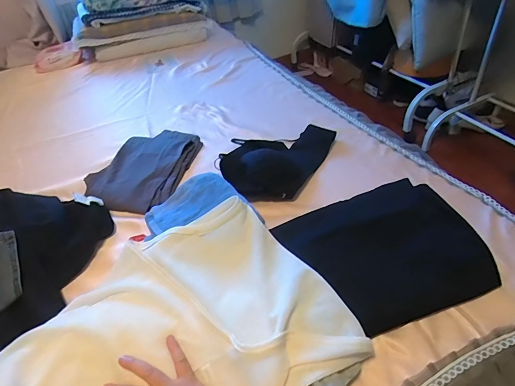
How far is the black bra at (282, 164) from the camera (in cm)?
77.4
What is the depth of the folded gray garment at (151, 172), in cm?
82.2
